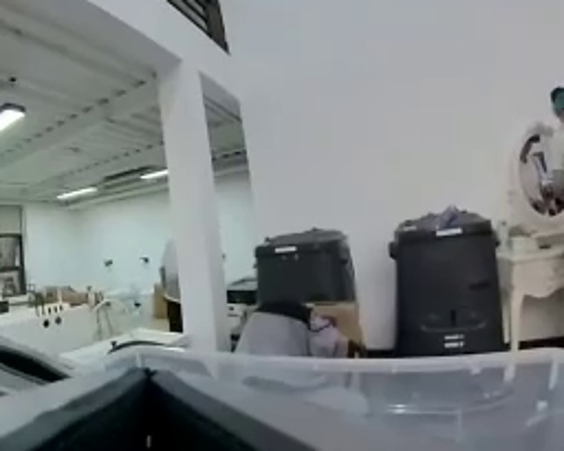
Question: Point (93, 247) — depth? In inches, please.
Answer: 208.4 in

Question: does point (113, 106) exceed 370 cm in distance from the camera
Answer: no

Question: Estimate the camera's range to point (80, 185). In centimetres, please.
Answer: 452.5 cm

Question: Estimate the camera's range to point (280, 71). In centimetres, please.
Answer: 278.0 cm

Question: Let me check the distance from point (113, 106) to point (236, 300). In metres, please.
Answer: 2.304 m

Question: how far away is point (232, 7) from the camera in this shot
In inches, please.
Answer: 113.8 in

